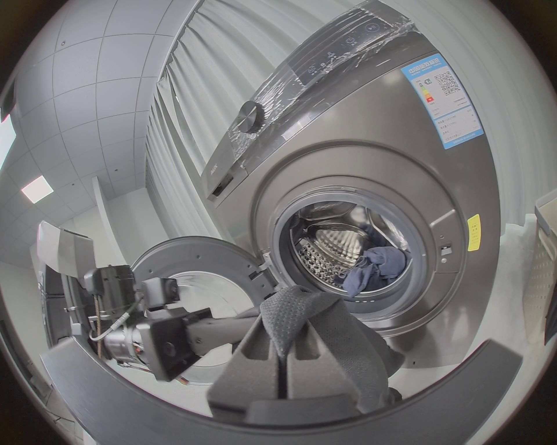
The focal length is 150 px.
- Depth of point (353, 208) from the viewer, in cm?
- 48.1 centimetres
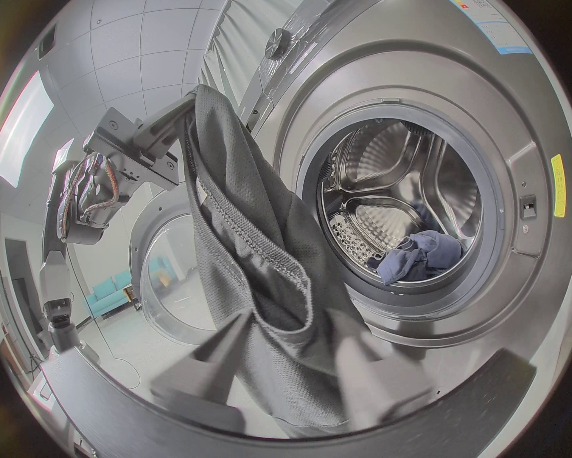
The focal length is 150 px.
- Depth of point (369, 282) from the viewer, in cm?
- 29.9 centimetres
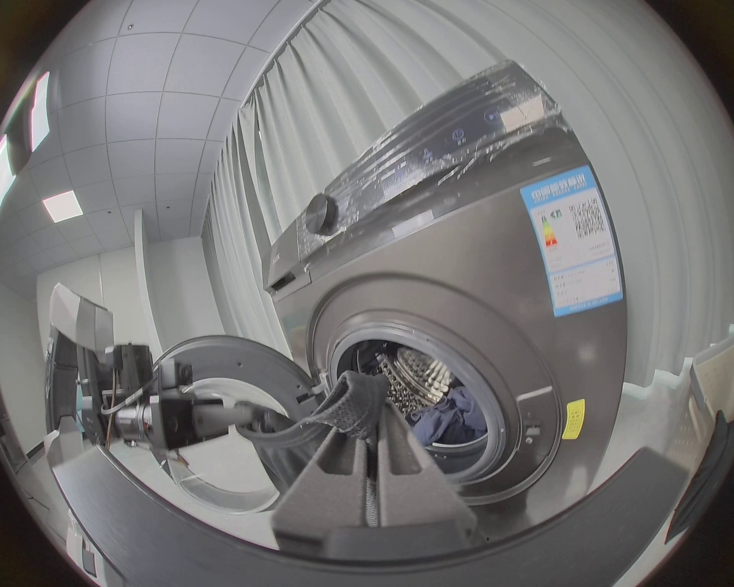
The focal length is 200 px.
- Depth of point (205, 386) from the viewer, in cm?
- 30.2 centimetres
